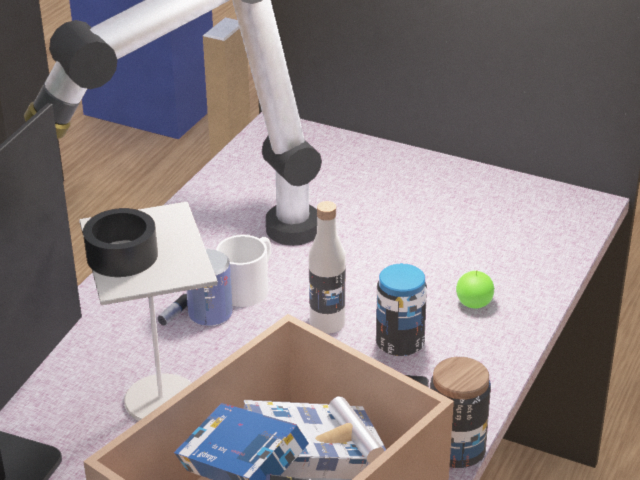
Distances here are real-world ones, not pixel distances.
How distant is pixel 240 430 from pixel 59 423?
0.415 metres

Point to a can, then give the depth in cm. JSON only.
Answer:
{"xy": [213, 299], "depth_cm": 222.6}

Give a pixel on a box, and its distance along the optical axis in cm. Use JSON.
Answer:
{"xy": [241, 445], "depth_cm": 175.0}

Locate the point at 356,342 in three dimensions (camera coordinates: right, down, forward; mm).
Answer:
(59, 167, 2224)

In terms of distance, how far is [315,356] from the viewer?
1.996m

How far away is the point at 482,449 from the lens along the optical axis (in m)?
1.982

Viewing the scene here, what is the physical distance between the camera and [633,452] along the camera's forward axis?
299.9 cm

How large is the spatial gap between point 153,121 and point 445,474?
7.834ft

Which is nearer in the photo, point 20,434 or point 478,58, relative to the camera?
point 20,434

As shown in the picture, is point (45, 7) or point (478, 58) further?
point (45, 7)

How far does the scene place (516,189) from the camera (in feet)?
8.505

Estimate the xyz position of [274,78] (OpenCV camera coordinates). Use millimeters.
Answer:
(-75, -266, 2253)

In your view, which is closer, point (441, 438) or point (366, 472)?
point (366, 472)

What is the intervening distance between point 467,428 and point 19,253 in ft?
2.229

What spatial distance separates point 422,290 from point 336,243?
6.10 inches

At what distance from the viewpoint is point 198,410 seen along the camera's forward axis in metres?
1.906

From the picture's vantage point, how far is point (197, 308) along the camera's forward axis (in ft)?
7.352

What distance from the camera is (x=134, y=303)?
2.314 meters

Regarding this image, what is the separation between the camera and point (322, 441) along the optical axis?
6.004 ft
